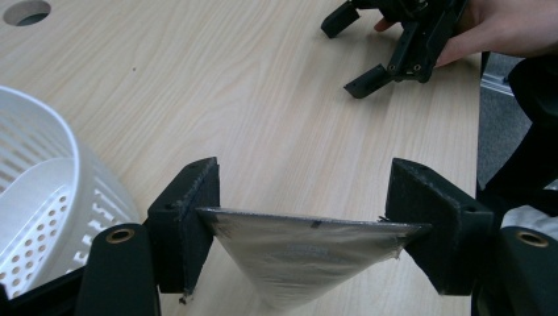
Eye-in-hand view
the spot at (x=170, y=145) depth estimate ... 0.257 meters
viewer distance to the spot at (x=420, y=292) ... 0.209 meters
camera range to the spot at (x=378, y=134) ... 0.275 meters
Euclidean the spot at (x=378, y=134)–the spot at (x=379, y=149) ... 0.017 meters
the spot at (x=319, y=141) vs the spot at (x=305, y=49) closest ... the spot at (x=319, y=141)
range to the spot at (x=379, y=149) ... 0.267 meters
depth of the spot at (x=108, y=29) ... 0.326 meters
